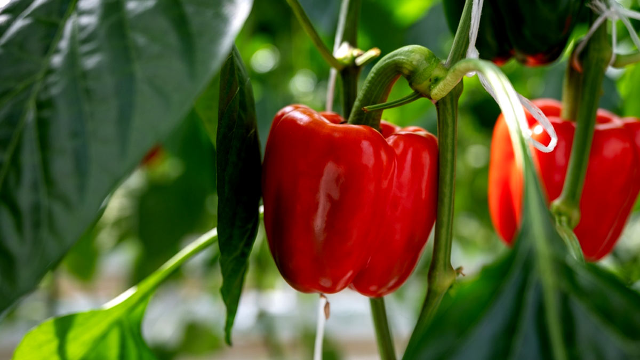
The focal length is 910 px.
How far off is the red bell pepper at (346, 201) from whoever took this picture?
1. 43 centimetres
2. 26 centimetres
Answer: 1
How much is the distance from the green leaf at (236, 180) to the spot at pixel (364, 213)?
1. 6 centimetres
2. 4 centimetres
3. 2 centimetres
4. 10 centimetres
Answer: 1
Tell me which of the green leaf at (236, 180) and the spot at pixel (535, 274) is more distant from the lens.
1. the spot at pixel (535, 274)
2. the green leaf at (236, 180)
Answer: 2
